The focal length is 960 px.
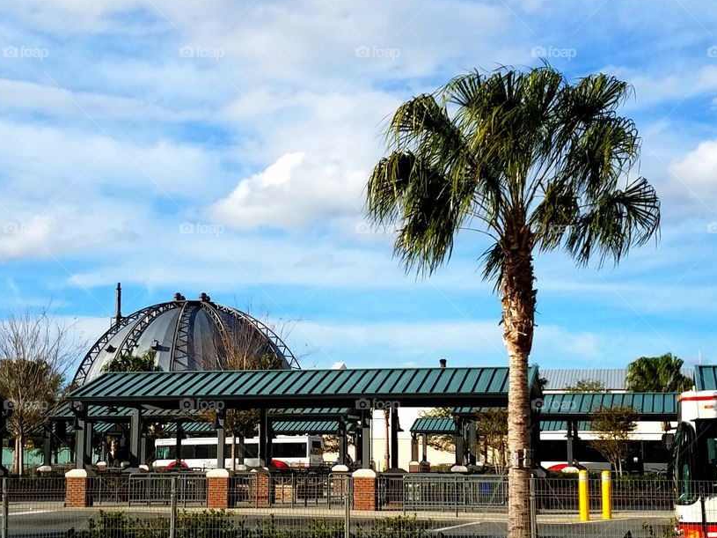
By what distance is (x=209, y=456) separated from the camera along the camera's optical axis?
6164 centimetres

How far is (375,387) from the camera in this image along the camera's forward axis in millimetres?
31103

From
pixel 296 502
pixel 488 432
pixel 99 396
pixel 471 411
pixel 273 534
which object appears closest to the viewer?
pixel 273 534

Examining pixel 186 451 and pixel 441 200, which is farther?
pixel 186 451

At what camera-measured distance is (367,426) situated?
32.3m

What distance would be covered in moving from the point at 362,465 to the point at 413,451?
39.2 meters

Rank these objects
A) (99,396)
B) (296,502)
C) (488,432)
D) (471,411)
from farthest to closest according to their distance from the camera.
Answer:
(488,432)
(471,411)
(99,396)
(296,502)

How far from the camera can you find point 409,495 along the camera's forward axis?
18048mm

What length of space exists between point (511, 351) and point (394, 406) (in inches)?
632

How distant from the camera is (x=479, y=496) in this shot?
17.9 meters

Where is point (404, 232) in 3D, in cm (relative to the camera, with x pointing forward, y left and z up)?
(1616, -77, 61)

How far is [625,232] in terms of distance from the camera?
1591 cm

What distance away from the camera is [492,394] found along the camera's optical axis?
96.7ft

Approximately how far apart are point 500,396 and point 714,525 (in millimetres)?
14971

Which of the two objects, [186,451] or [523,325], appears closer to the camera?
[523,325]

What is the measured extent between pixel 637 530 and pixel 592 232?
4.99 metres

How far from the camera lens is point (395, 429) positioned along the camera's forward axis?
35790mm

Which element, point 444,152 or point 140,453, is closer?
point 444,152

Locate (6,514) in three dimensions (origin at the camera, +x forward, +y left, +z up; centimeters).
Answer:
(1481, 544, -380)

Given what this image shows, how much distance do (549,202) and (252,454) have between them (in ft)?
156

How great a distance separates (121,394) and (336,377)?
298 inches

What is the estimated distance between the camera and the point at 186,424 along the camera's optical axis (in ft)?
199

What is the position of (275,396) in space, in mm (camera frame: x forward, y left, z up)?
(31544, 2721, -4198)
